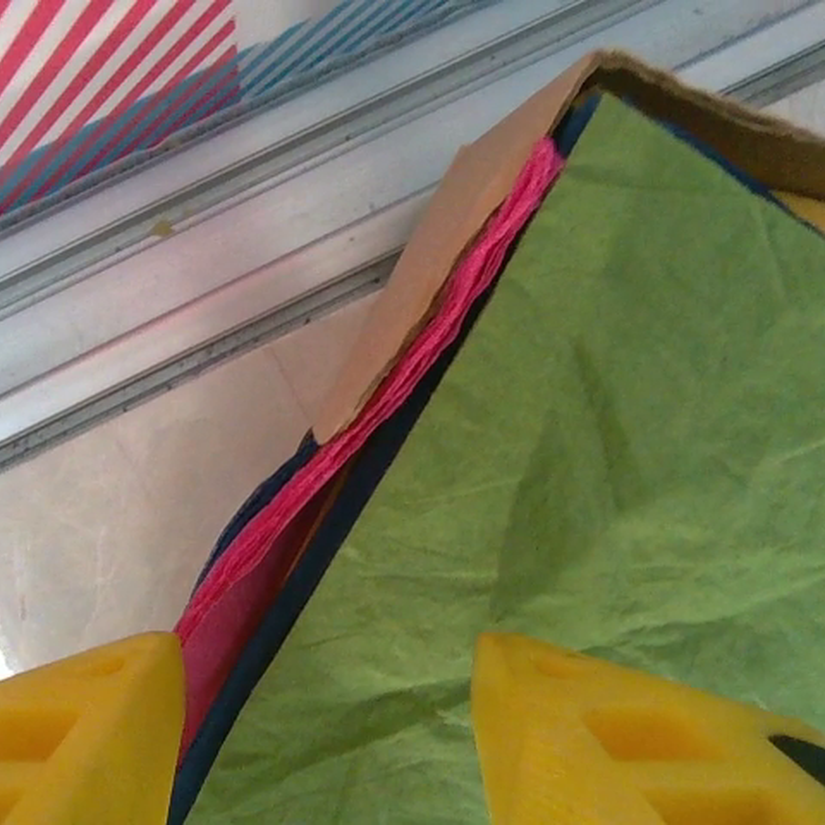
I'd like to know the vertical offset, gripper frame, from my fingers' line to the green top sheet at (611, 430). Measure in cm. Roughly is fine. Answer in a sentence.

You need 3 centimetres up.

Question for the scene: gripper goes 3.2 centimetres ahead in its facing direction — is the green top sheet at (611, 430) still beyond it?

No

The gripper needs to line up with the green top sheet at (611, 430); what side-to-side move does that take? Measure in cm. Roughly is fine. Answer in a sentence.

It comes to 4 centimetres to the right.

